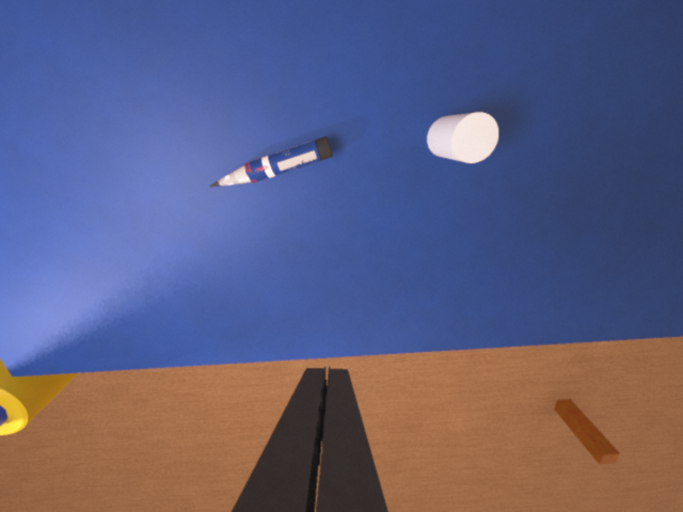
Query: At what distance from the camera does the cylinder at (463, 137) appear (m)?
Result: about 0.221 m
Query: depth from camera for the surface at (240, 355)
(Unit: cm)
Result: about 36.5 cm
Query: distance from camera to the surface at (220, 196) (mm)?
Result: about 287 mm
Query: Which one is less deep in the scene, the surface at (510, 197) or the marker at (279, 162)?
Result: the marker at (279, 162)
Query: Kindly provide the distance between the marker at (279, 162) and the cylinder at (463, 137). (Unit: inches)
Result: about 6.0 in
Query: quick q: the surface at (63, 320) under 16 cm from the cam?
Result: no
